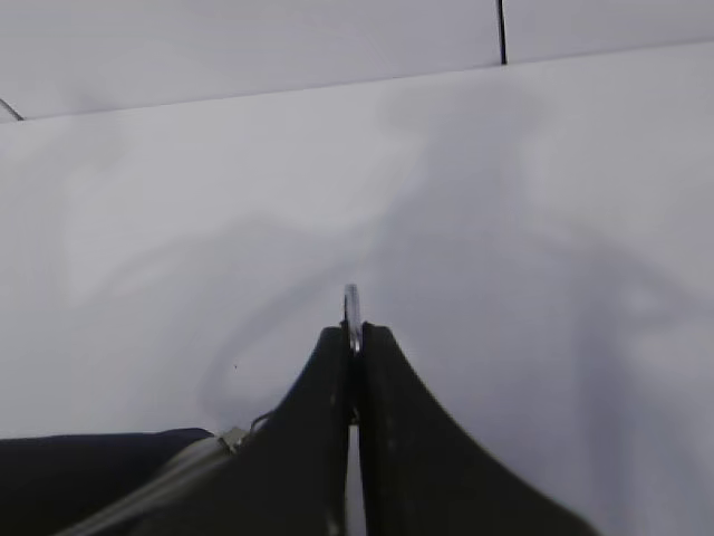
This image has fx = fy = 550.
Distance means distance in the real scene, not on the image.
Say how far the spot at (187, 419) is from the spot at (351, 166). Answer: I'd say 17.3 centimeters.
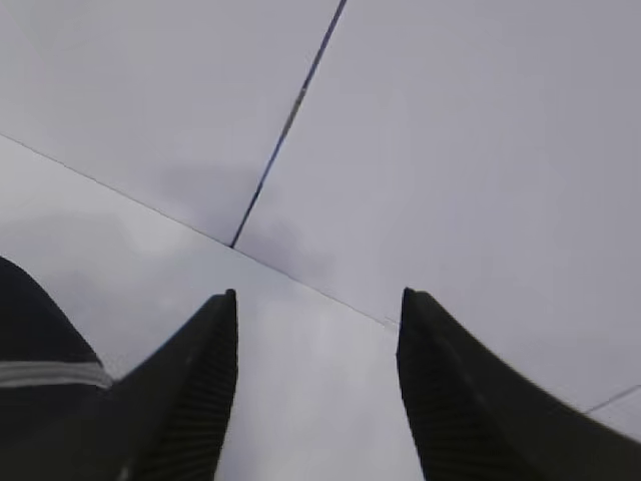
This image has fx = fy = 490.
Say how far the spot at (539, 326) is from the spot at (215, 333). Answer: I'd say 41.7 centimeters.
